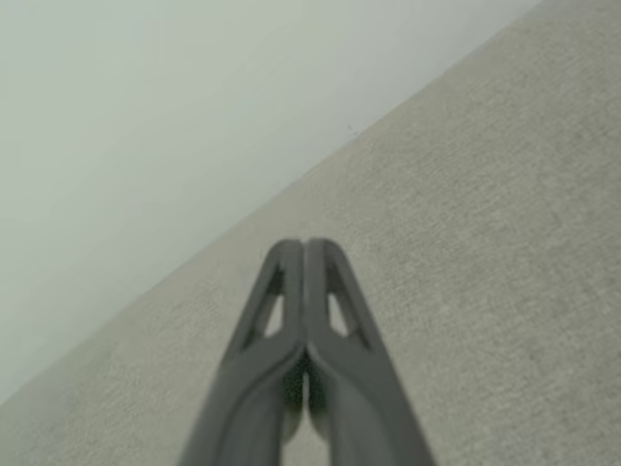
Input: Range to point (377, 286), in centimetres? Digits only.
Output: 31.0
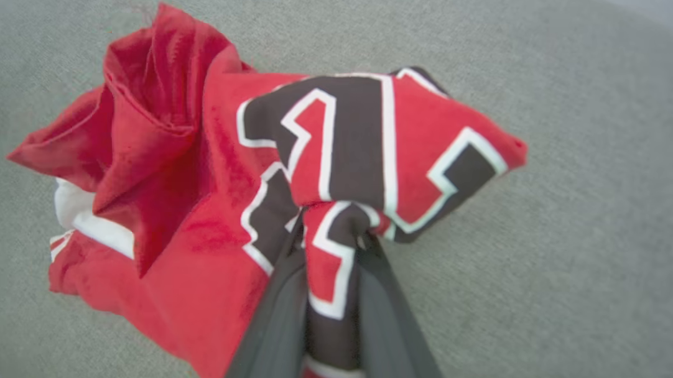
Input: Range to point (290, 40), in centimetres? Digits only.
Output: 21.9
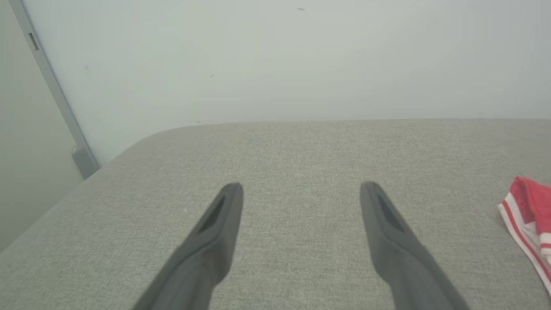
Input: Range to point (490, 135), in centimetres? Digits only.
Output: 37.7
